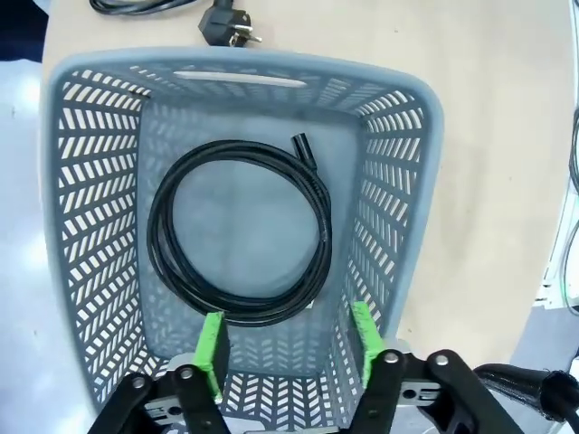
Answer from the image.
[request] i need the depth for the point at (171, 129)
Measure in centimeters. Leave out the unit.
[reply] 26.3
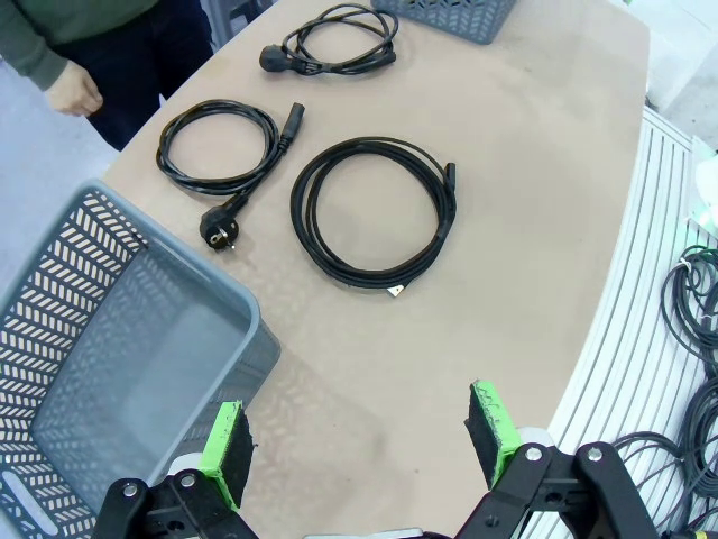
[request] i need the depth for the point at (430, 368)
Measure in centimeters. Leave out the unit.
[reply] 37.1
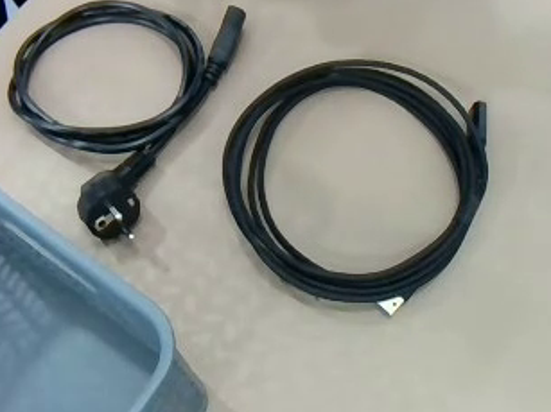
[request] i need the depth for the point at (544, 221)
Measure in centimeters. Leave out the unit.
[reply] 39.8
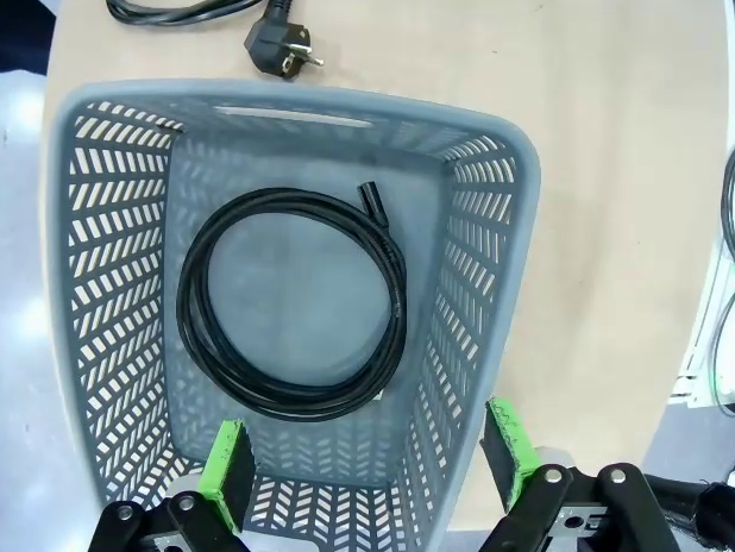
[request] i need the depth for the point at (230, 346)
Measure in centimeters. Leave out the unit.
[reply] 31.4
